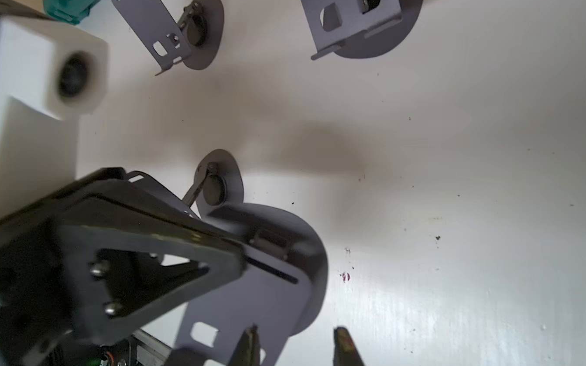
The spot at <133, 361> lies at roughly 17 inches from the camera.
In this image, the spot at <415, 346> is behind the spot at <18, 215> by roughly 3 inches.
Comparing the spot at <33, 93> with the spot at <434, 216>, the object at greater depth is the spot at <434, 216>.
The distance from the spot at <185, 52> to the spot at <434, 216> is 11 inches.
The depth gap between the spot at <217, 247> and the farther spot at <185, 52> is 6 inches.
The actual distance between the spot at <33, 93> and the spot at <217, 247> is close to 4 inches.
